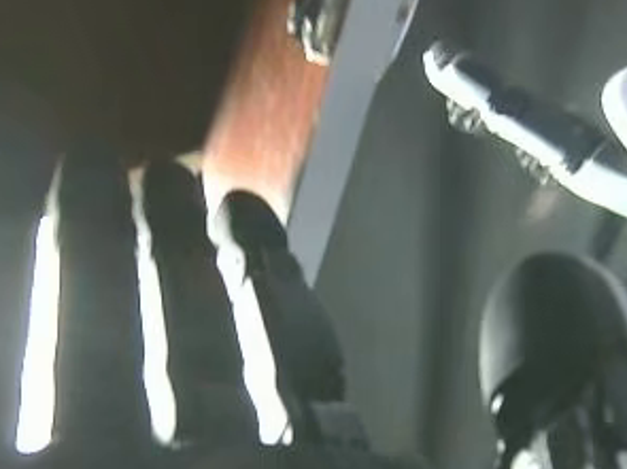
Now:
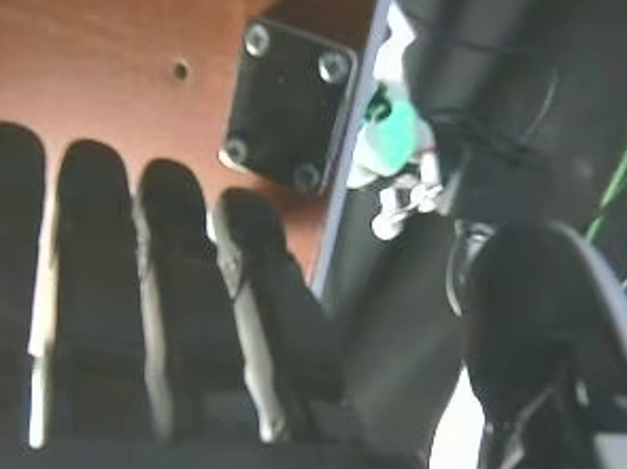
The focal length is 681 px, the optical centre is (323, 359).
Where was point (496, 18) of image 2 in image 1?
out of view
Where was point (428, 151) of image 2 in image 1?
out of view
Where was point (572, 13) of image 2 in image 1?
out of view
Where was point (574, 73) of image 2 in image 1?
out of view
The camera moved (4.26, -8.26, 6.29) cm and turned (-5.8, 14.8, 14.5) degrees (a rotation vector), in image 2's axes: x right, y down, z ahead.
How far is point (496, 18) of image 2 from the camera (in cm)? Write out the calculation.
Match in image 1: out of view, so can't triangulate
Depth ≈ 82.6 cm
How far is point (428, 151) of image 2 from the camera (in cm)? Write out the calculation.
Match in image 1: out of view, so can't triangulate
Depth ≈ 43.7 cm
